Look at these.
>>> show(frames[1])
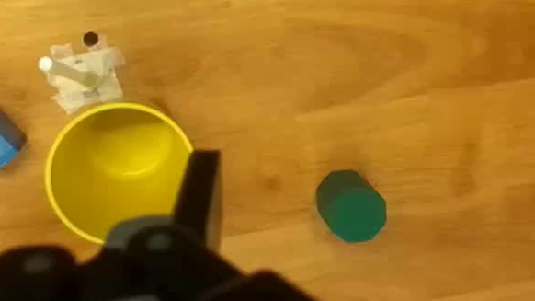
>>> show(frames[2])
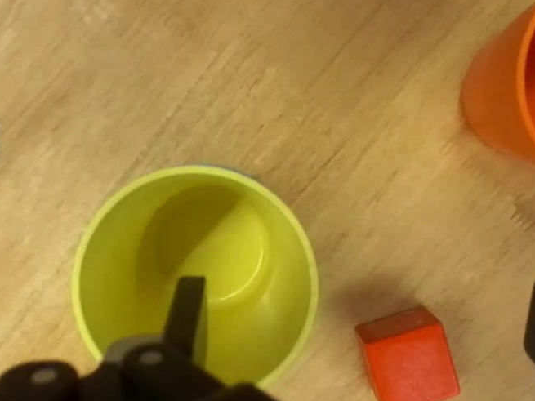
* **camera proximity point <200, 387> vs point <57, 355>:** Point <200, 387>.
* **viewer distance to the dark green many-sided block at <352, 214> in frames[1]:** 0.43 meters.
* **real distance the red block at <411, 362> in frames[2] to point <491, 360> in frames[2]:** 0.06 meters.
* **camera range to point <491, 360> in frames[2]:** 0.30 meters.
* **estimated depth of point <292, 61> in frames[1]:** 0.44 meters.
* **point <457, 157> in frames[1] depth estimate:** 0.47 meters.
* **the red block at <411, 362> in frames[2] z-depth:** 0.27 meters.
